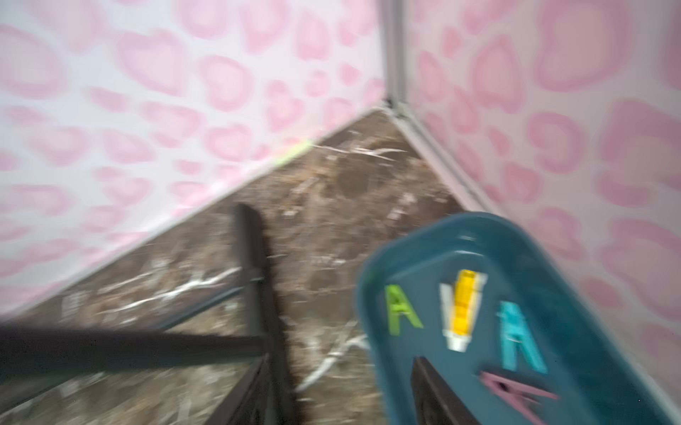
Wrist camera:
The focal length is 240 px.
The yellow clothespin located at (464,305) lies ahead of the gripper tips, along the gripper axis, by 4 inches.
The gap from the gripper tips to the white clothespin located at (457,340) is around 7 inches.
The left/right displacement of the yellow clothespin located at (464,305) relative to the tool tip is 5 inches to the right.
